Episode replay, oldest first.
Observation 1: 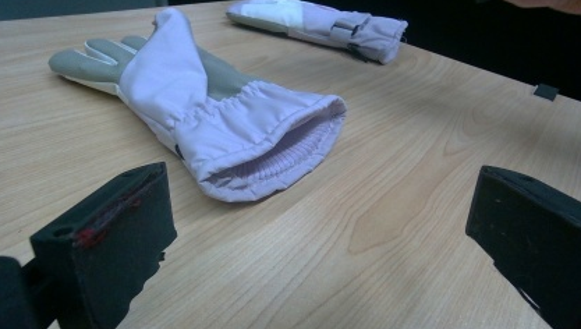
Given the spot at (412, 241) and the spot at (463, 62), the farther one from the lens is the spot at (463, 62).
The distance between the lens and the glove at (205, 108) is 7.3 inches.
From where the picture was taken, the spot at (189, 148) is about 6.3 inches away.
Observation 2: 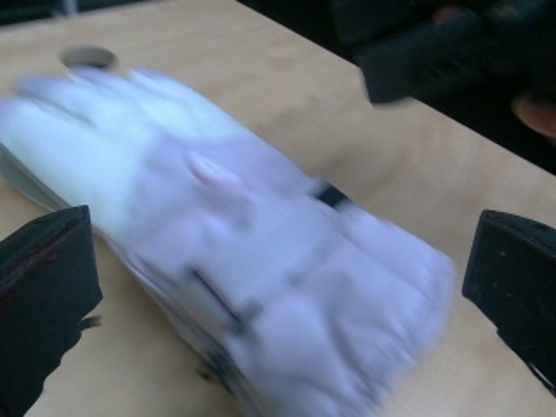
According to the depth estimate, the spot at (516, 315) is 3.2 inches from the camera.
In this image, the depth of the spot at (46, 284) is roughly 2.5 inches.
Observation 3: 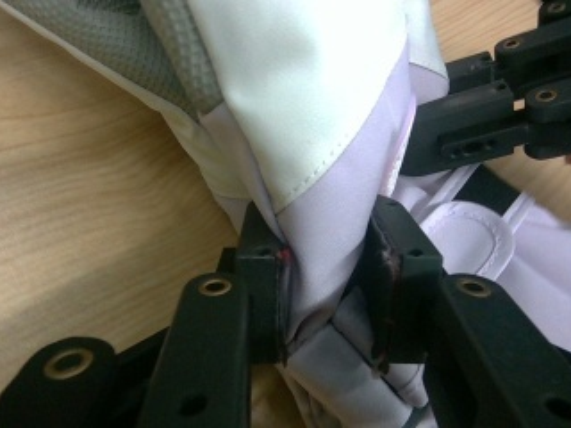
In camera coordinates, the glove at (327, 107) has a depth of 2.8 inches.
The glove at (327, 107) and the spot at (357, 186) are 0.7 inches apart.
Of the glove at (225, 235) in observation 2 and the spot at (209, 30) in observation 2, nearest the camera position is the glove at (225, 235) in observation 2.
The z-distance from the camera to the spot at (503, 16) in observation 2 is 5.4 inches.
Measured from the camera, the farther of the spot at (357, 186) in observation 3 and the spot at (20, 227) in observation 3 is the spot at (20, 227) in observation 3.
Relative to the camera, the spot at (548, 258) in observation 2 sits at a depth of 2.9 inches.
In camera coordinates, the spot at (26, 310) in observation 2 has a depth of 2.3 inches.
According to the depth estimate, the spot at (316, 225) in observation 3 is 3.1 inches from the camera.
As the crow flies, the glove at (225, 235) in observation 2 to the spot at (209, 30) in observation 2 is 14.1 inches.
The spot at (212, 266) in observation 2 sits 5.9 inches from the camera.
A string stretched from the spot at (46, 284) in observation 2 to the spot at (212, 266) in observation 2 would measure 3.4 inches.
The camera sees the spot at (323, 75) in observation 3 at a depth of 2.7 inches.
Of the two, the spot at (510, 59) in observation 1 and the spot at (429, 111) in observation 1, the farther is the spot at (510, 59) in observation 1.
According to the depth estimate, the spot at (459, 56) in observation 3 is 9.3 inches from the camera.
